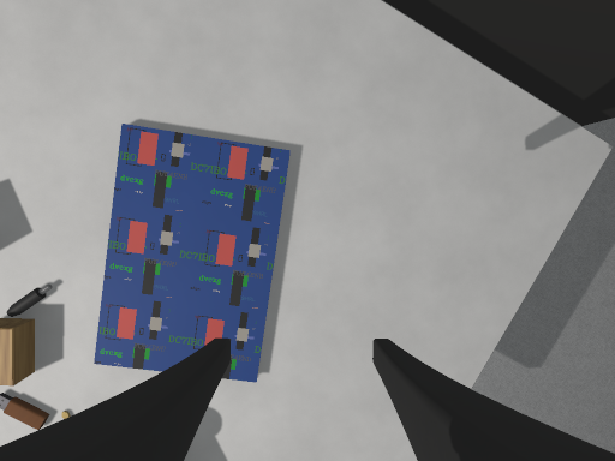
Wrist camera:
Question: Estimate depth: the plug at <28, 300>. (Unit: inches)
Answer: 13.3 inches

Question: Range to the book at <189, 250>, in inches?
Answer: 13.6 inches

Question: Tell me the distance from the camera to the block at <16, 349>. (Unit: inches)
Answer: 12.9 inches

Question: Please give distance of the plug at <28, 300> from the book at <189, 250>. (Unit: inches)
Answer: 6.1 inches

